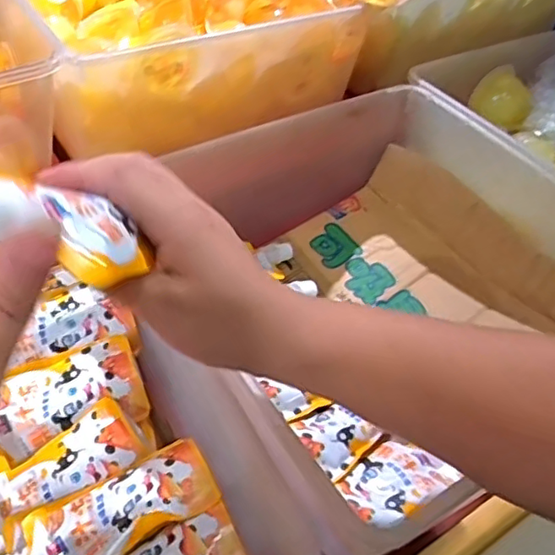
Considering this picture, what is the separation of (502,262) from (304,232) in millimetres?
168

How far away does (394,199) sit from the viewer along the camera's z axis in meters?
0.566

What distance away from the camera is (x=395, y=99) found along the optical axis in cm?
53.6

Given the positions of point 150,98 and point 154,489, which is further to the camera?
point 150,98

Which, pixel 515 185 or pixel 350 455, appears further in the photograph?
pixel 515 185

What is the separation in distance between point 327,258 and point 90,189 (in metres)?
0.323

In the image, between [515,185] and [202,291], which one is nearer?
[202,291]

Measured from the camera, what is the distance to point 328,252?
54.4cm

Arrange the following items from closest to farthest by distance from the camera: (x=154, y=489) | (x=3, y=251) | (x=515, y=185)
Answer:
(x=3, y=251) < (x=154, y=489) < (x=515, y=185)

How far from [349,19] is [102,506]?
40.6cm

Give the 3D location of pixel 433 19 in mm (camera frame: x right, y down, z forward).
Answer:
(147, -244, 561)

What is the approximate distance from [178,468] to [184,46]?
0.278 m

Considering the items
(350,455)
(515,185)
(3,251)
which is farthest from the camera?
(515,185)

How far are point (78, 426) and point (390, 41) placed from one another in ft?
1.430

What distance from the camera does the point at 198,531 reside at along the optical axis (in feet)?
1.025

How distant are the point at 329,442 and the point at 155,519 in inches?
4.74

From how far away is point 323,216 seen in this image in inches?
22.40

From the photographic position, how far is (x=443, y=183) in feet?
1.779

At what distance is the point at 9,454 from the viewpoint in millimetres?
366

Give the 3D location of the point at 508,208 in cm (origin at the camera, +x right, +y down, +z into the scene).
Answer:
(19.1, -5.9, 51.4)

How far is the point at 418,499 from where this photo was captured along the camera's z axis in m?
0.375

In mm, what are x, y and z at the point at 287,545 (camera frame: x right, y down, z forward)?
(5, 164, 386)

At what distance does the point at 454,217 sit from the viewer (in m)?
0.534
